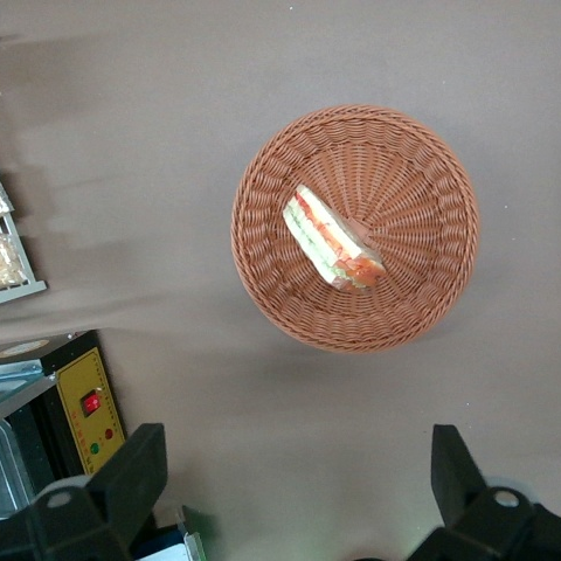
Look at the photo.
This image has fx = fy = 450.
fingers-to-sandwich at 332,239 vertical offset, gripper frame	up: 49 millimetres
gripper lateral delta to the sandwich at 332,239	right: 10 millimetres
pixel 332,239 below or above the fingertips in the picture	above
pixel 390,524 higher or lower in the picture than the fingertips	lower
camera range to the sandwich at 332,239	486 millimetres
